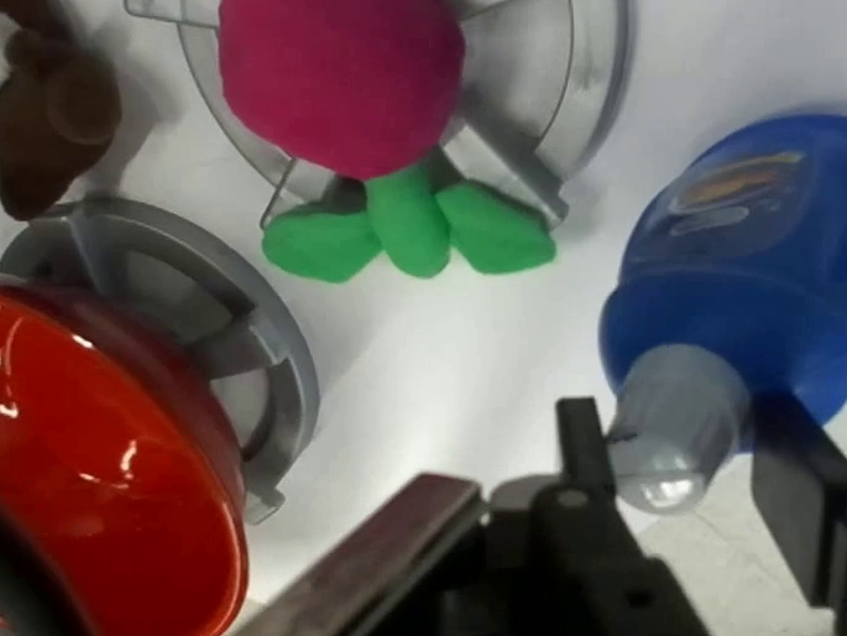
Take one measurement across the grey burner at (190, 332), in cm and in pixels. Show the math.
Physical span ≈ 12.0 cm
Edge pixels: (60, 205), (306, 445)
Span in the image = √((306 − 60)² + (445 − 205)²) = 344 px
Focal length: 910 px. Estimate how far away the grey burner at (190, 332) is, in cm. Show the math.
Depth = focal length × physical span / span in the image = 910 × 12.0 / 344 = 31.7 cm
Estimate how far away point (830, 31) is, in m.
0.24
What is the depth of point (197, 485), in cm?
35.2
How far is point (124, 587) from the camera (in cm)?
34.9
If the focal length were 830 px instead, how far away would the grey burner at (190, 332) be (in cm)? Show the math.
Depth = focal length × physical span / span in the image = 830 × 12.0 / 344 = 29.0 cm
